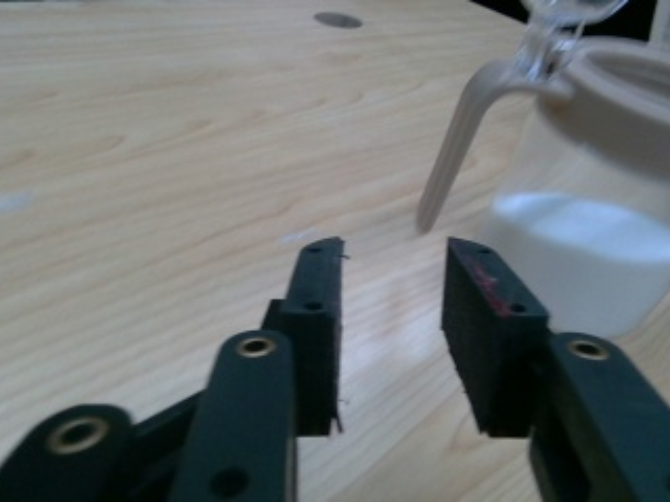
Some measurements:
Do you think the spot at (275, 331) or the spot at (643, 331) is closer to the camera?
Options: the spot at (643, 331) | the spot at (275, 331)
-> the spot at (275, 331)
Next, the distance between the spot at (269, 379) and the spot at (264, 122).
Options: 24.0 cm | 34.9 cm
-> 24.0 cm
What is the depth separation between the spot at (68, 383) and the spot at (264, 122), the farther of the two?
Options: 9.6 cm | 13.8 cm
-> 13.8 cm
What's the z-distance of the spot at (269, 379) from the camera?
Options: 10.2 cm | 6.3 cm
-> 6.3 cm
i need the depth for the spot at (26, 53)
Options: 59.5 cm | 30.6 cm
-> 30.6 cm
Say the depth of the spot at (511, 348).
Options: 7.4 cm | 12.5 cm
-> 7.4 cm
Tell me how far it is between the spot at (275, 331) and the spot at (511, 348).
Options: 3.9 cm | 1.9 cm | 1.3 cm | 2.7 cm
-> 3.9 cm
